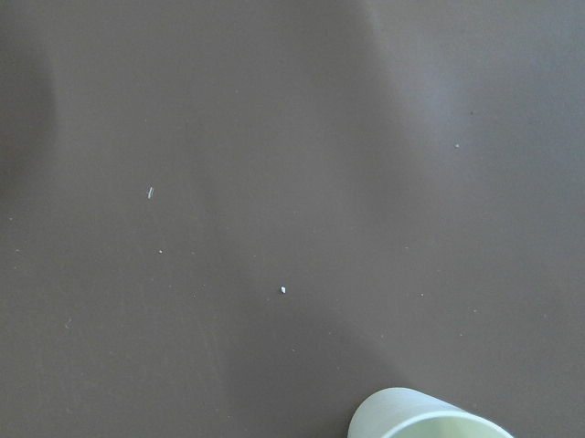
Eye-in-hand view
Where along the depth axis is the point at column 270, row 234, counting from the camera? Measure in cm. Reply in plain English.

The distance from the camera to the point at column 270, row 234 is 26 cm.

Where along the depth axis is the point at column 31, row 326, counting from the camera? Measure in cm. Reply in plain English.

The distance from the camera to the point at column 31, row 326 is 25 cm.

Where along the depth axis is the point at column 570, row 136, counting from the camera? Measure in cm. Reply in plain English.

The distance from the camera to the point at column 570, row 136 is 27 cm.

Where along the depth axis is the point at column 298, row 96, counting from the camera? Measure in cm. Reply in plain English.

The distance from the camera to the point at column 298, row 96 is 27 cm.

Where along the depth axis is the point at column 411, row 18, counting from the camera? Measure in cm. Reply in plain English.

The distance from the camera to the point at column 411, row 18 is 28 cm.

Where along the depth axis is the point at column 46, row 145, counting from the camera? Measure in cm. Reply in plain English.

The distance from the camera to the point at column 46, row 145 is 27 cm.

